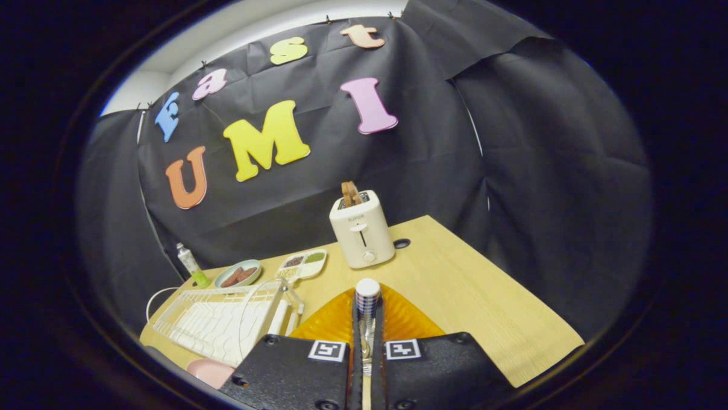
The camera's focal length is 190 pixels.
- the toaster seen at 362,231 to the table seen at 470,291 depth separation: 166mm
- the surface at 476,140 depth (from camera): 728mm
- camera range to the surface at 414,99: 704mm
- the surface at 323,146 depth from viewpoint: 721mm
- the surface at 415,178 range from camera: 774mm
